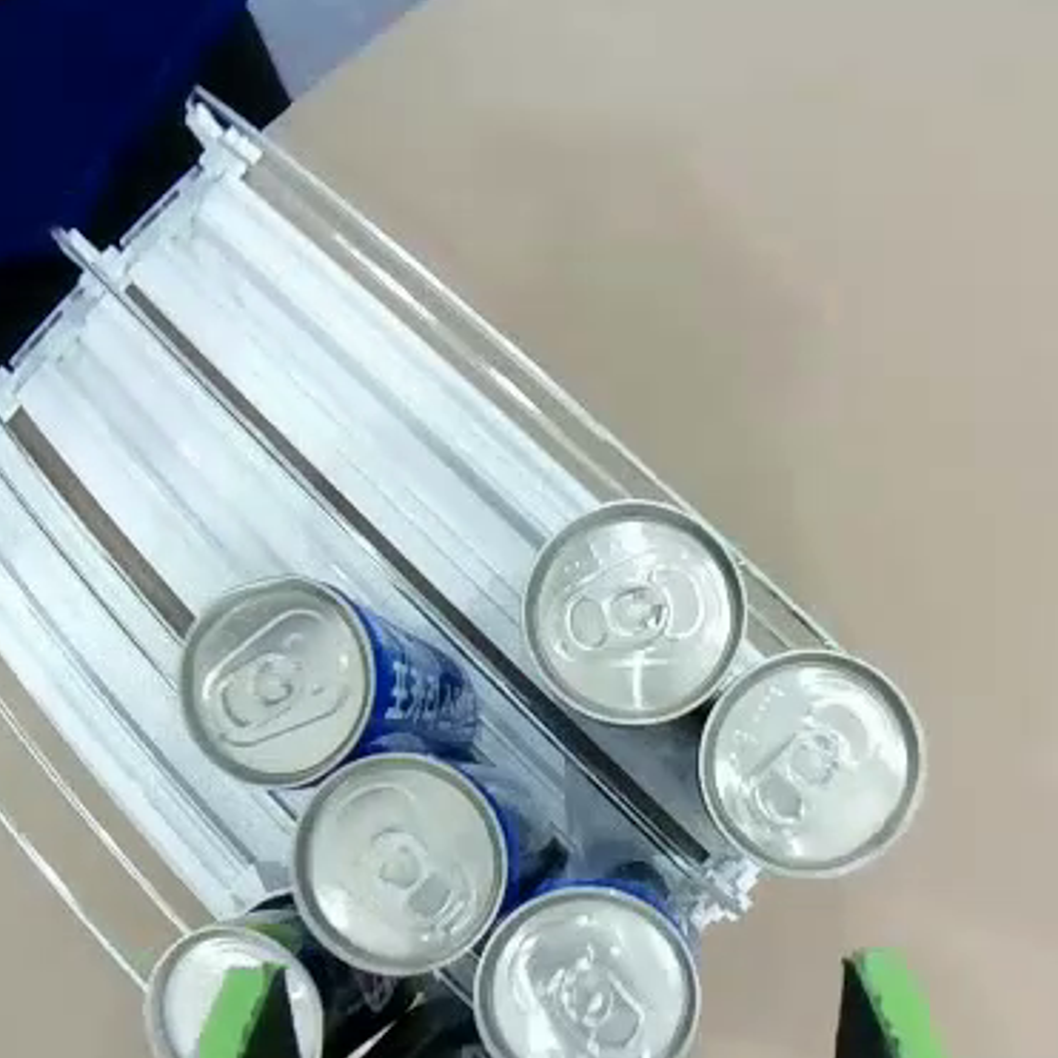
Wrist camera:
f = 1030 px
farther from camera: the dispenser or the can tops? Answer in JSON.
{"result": "dispenser"}
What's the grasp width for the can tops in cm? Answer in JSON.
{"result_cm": 5.2}
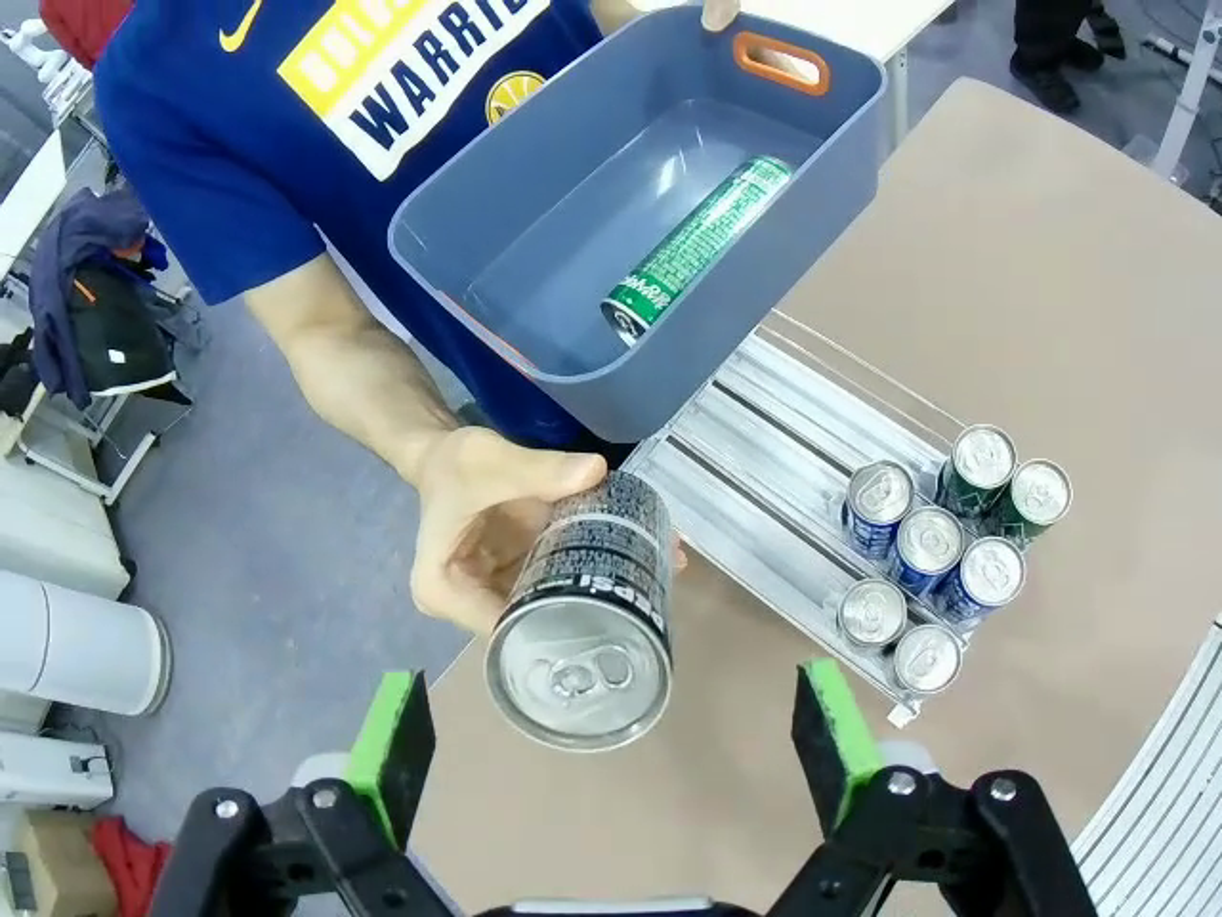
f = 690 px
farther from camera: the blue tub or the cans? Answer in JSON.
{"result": "cans"}
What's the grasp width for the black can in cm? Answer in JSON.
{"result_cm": 4.5}
